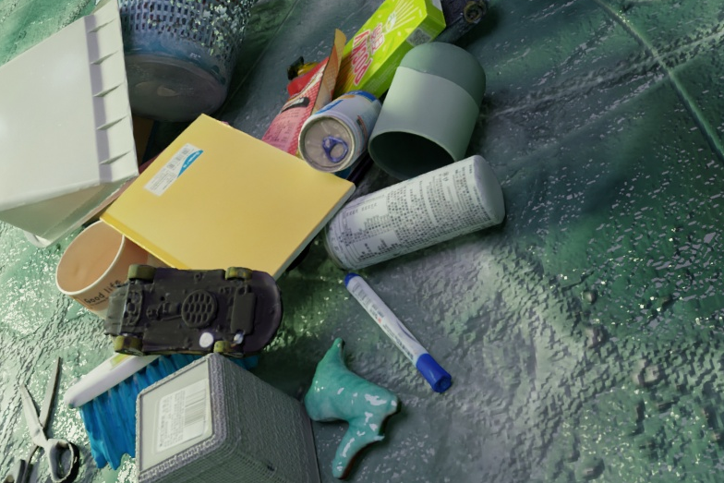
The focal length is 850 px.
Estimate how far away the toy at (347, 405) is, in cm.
64.1
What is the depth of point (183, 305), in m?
0.634
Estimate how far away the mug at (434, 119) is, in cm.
75.7
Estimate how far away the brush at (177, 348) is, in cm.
72.3
